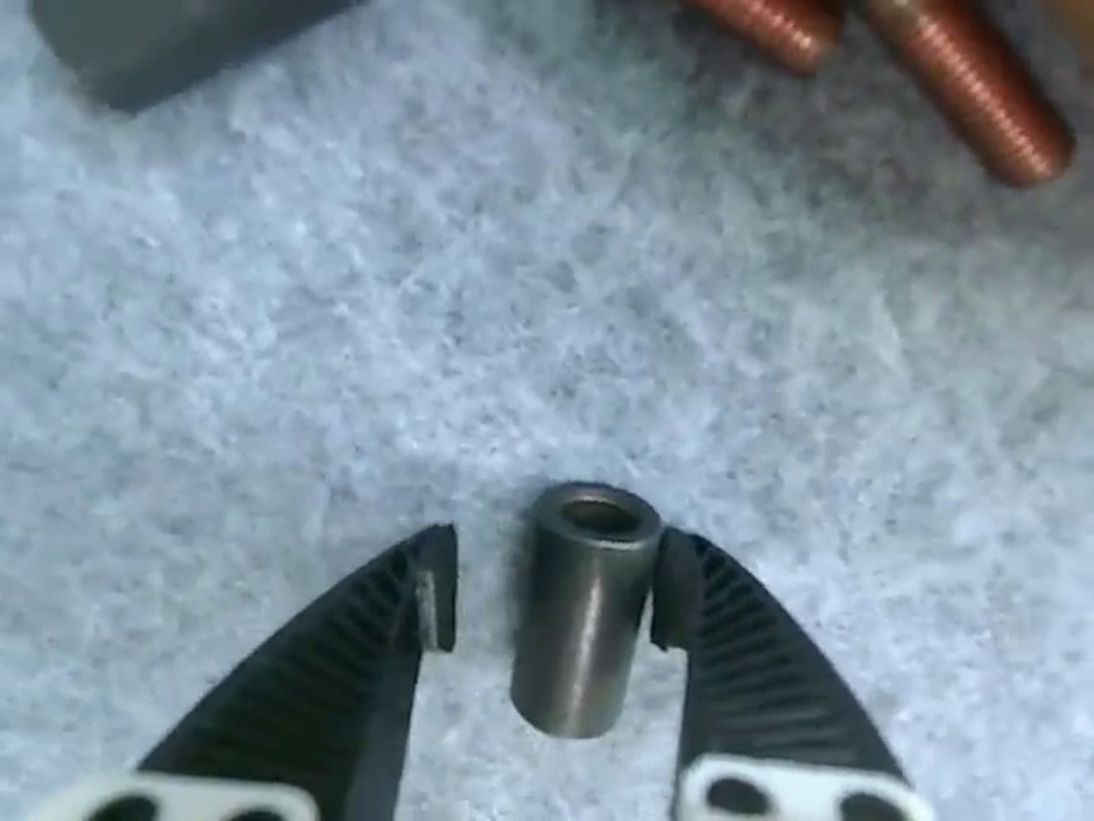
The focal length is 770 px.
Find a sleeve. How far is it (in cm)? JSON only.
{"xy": [582, 642], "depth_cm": 10.9}
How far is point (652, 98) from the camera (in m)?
0.095
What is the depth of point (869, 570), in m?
0.118
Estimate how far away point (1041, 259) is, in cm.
10.1
